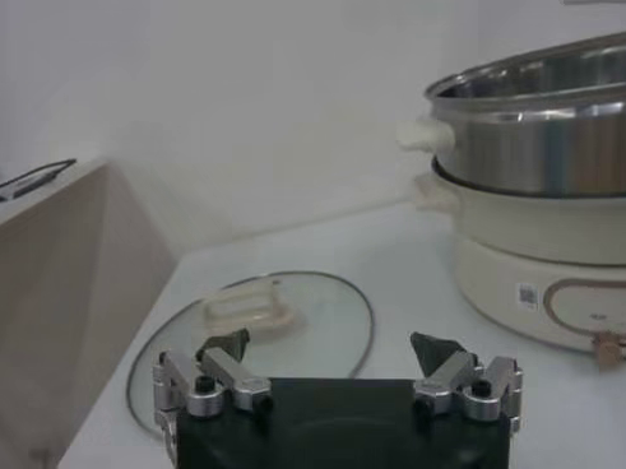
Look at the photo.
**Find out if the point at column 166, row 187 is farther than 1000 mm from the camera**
no

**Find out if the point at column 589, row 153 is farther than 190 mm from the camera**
yes

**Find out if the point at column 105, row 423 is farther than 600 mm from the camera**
no

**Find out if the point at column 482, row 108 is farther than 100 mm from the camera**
yes

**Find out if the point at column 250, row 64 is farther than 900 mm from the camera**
no

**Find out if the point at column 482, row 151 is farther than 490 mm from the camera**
no

